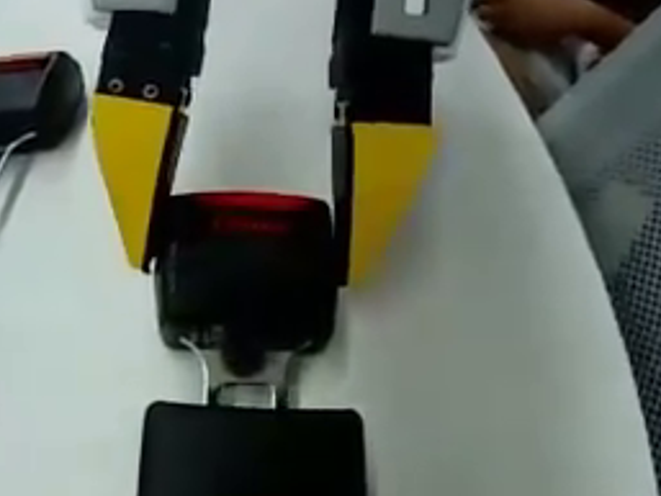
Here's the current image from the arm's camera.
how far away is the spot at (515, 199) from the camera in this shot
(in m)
0.225 metres
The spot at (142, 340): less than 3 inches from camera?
no
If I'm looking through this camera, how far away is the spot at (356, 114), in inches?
5.5 inches
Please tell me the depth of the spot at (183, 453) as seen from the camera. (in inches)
4.2 inches
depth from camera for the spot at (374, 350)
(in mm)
166 millimetres
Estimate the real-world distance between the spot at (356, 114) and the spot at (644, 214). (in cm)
16.4 centimetres
